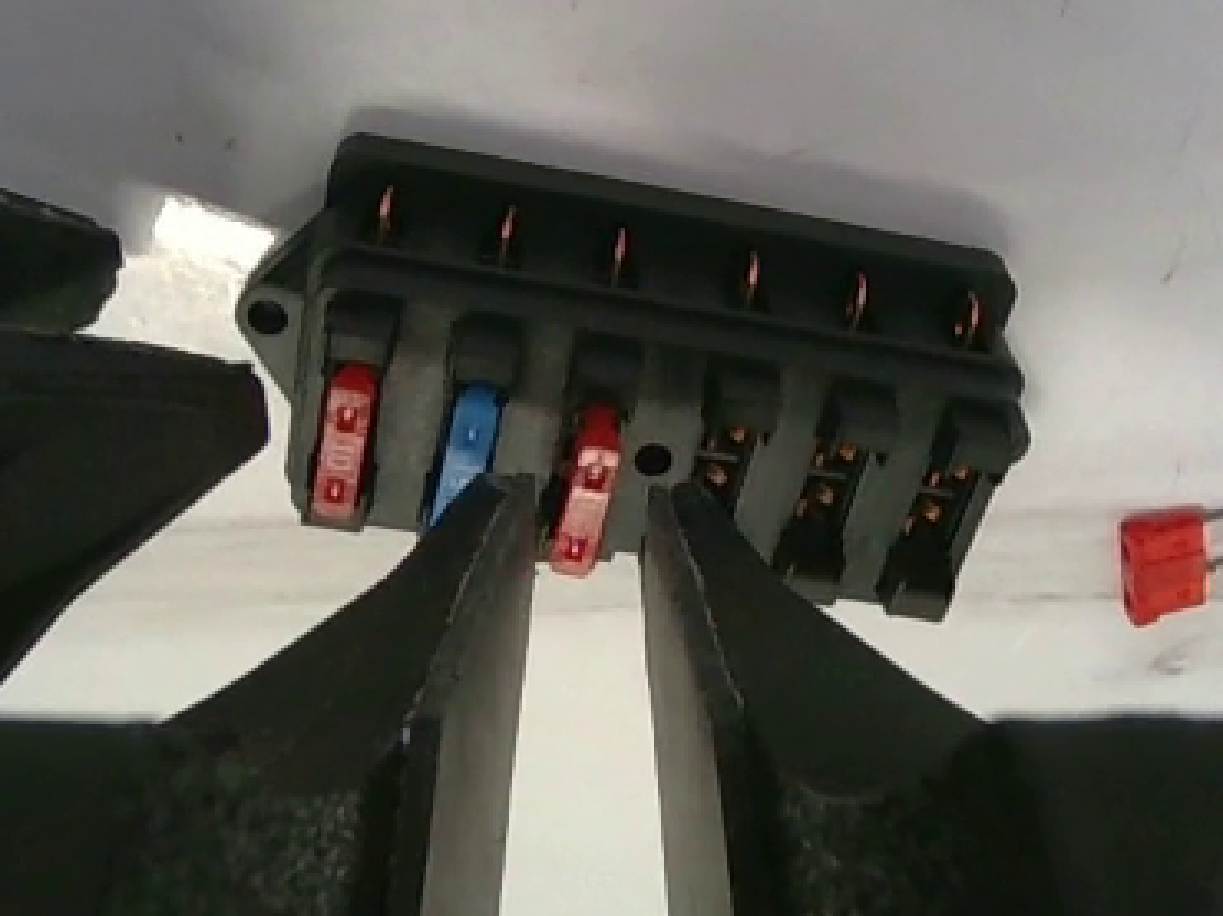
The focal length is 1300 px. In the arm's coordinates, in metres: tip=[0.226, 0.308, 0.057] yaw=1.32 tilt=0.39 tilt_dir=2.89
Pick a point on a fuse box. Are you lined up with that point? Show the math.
Fuse box: pixel (606, 338)
Spot straight below the gripper: (562, 494)
Offset right in the image ~ 0.005 m
Offset up in the image ~ 0.016 m
Image right, in the arm's axes = (cos(yaw), sin(yaw)) = (cos(1.32), sin(1.32)) = (0.248, 0.969)
Image up, in the arm's axes = (-sin(yaw), cos(yaw)) = (-0.969, 0.248)
Move = offset right * image right + offset up * image up = 0.005 * (0.248, 0.969) + 0.016 * (-0.969, 0.248) = (-0.014, 0.009) m
New position = tip + move = (0.226, 0.308) + (-0.014, 0.009) = (0.212, 0.317) m
Length of the move = sqrt((-0.014)**2 + 0.009**2) = 0.017 m
Lined up (within 0.02 m)? 0.017 < 0.02, so yes
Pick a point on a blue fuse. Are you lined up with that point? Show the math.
Blue fuse: pixel (474, 424)
Spot straight below the gripper: (562, 494)
Offset right in the image ~ -0.010 m
Offset up in the image ~ 0.009 m
Image right, in the arm's axes = (cos(yaw), sin(yaw)) = (cos(1.32), sin(1.32)) = (0.248, 0.969)
Image up, in the arm's axes = (-sin(yaw), cos(yaw)) = (-0.969, 0.248)
Move = offset right * image right + offset up * image up = -0.010 * (0.248, 0.969) + 0.009 * (-0.969, 0.248) = (-0.011, -0.007) m
New position = tip + move = (0.226, 0.308) + (-0.011, -0.007) = (0.215, 0.301) m
Length of the move = sqrt((-0.011)**2 + (-0.007)**2) = 0.013 m
Lined up (within 0.02 m)? 0.013 < 0.02, so yes
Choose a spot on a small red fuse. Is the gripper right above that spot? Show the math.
Small red fuse: pixel (1171, 570)
Spot straight below the gripper: (562, 494)
Offset right in the image ~ 0.093 m
Offset up in the image ~ -0.040 m
Image right, in the arm's axes = (cos(yaw), sin(yaw)) = (cos(1.32), sin(1.32)) = (0.248, 0.969)
Image up, in the arm's axes = (-sin(yaw), cos(yaw)) = (-0.969, 0.248)
Move = offset right * image right + offset up * image up = 0.093 * (0.248, 0.969) + (-0.040) * (-0.969, 0.248) = (0.062, 0.080) m
New position = tip + move = (0.226, 0.308) + (0.062, 0.080) = (0.288, 0.388) m
Length of the move = sqrt(0.062**2 + 0.080**2) = 0.101 m
Lined up (within 0.02 m)? 0.101 >= 0.02, so no
